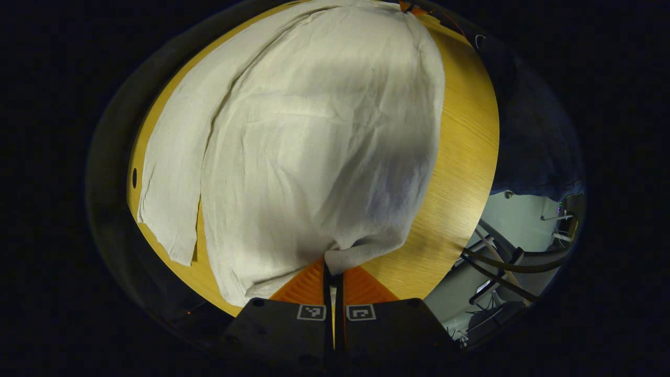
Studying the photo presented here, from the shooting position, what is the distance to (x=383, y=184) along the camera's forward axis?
0.13 meters

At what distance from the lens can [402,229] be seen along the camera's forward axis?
5.19 inches

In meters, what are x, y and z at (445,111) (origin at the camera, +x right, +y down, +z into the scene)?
(0.114, -0.094, 0.126)

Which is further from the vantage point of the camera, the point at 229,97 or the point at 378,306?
the point at 229,97

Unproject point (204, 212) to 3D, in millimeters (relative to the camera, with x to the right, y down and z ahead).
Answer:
(-161, 28, 161)

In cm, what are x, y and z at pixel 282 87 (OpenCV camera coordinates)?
(-5.4, -12.3, 13.7)

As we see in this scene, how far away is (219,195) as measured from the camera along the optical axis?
6.13 inches

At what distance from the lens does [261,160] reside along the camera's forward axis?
14.6cm

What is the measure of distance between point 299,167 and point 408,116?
111mm

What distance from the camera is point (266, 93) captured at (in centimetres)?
13.9

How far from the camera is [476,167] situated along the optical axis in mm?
129

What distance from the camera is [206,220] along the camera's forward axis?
162 mm

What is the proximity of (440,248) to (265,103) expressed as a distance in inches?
9.82

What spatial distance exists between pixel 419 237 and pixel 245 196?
0.18m

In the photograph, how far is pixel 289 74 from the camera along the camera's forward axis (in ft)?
0.44

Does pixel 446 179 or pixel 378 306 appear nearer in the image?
pixel 378 306

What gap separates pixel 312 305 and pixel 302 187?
10.6 cm

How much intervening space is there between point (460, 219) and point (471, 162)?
0.226 feet

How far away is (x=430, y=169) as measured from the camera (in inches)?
5.05

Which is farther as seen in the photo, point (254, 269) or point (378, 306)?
point (254, 269)

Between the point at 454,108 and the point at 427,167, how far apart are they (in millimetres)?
91
